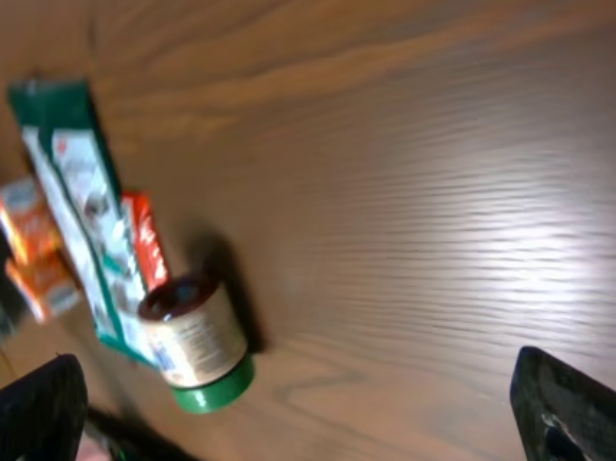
Operator: Is the width of the green-lidded Knorr jar small enough for fingers that open to 11 cm?
Robot: Yep
Operator: Compared to the green-lidded Knorr jar, which way vertically is the red packet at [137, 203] in the image, down or up?
Robot: Up
Operator: The camera is staying still. Which way should the green-lidded Knorr jar move so it's centred from side to side in the photo?
Robot: Right
